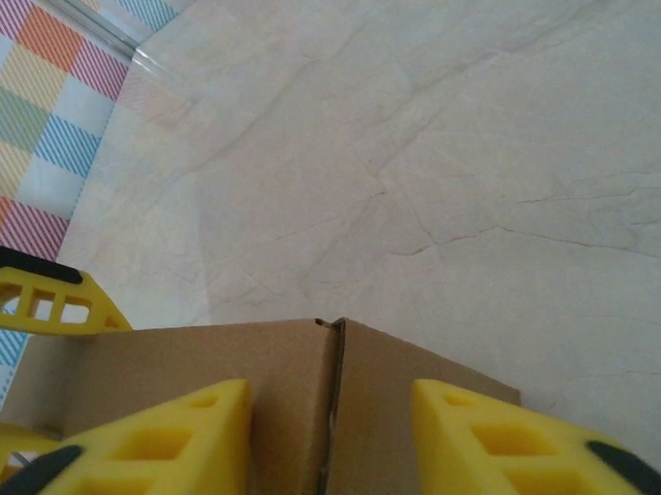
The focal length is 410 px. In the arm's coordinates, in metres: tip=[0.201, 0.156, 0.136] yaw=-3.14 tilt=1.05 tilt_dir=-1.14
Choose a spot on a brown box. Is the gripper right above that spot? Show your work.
Brown box: pixel (332, 382)
Where the gripper would land: (332, 401)
Offset right in the image: about 0.003 m
Offset up in the image: about 0.004 m
Image right, in the arm's axes = (cos(yaw), sin(yaw)) = (cos(-3.14), sin(-3.14)) = (-1.000, -0.002)
Image up, in the arm's axes = (-sin(yaw), cos(yaw)) = (0.002, -1.000)
Move = offset right * image right + offset up * image up = 0.003 * (-1.000, -0.002) + 0.004 * (0.002, -1.000) = (-0.003, -0.004) m
Goal = tip + move = (0.201, 0.156) + (-0.003, -0.004) = (0.198, 0.152) m
Length of the move = sqrt((-0.003)^2 + (-0.004)^2) = 0.005 m
Lined up (within 0.02 m)? 0.005 < 0.02, so yes
